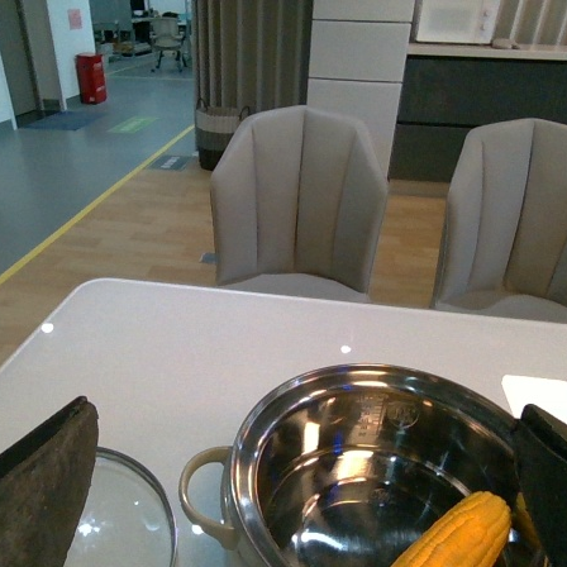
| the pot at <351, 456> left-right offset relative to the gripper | right by 3.1 inches |
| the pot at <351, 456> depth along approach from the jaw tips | 9.8 inches |
